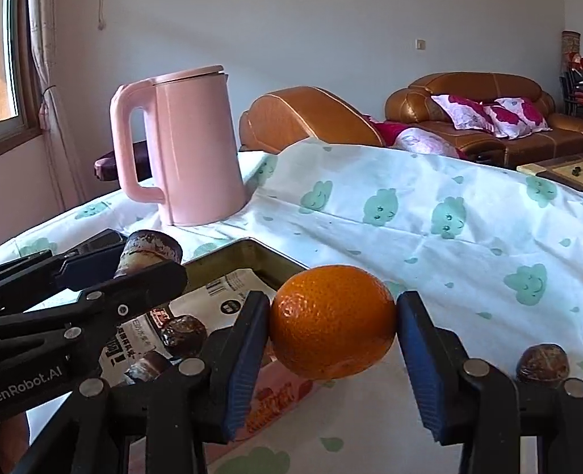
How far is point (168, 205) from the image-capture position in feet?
1.566

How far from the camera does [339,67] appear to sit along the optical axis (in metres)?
2.426

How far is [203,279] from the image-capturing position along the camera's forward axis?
1.046 ft

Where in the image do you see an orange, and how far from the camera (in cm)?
(332, 322), 10.5 cm

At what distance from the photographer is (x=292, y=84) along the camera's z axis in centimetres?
238.3

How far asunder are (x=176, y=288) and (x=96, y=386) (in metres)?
0.088

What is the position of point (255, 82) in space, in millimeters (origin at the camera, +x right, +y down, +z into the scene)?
(-275, -1092, 2310)

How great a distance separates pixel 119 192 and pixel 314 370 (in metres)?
0.552

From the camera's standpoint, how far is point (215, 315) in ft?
0.990

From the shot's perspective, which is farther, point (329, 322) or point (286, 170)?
point (286, 170)

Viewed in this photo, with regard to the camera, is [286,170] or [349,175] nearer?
[349,175]

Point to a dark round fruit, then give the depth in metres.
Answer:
(542, 363), 0.176 metres

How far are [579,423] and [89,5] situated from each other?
2731 mm

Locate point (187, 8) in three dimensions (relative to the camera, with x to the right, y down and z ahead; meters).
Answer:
(-0.763, -1.533, 1.945)

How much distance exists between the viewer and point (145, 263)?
0.160 meters

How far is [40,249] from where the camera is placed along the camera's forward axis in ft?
1.358

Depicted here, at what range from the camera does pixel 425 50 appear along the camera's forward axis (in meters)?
2.532

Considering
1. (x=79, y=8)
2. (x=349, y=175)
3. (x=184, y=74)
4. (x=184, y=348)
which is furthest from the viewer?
(x=79, y=8)

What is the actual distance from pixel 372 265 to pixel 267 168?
280 millimetres
